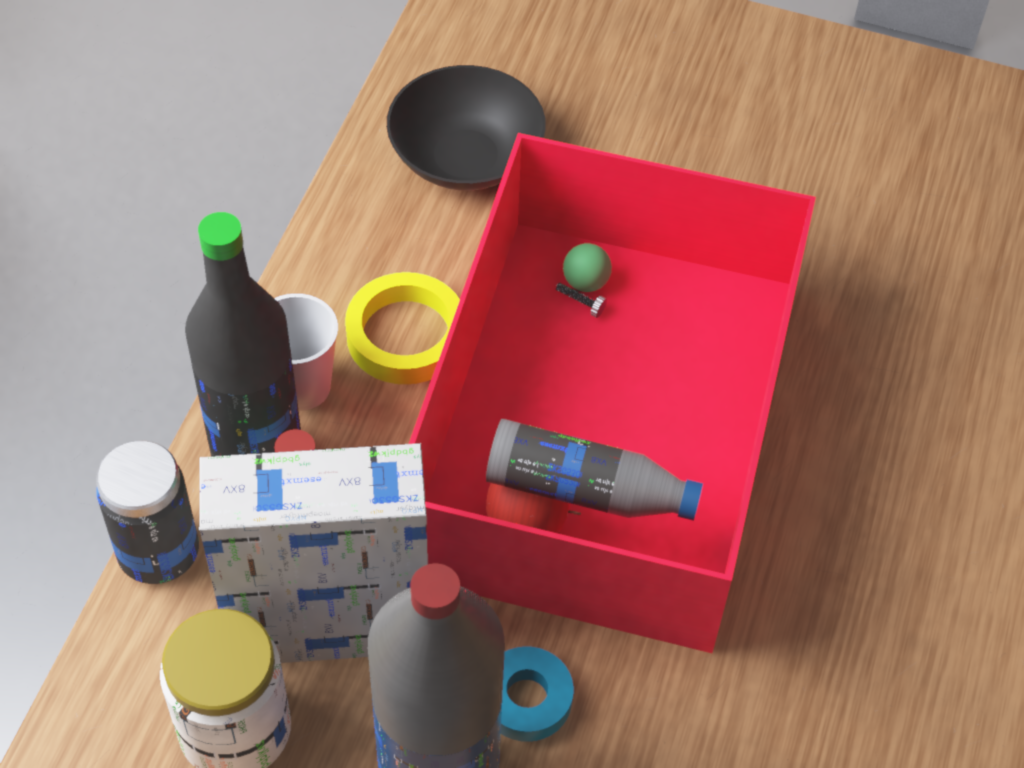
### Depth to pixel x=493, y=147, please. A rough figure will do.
1.7 metres

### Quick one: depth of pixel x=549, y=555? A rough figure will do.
1.4 metres

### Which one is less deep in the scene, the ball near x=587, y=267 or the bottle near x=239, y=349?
the bottle

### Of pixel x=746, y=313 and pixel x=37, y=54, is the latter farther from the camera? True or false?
true

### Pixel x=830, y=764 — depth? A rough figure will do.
1.4 metres

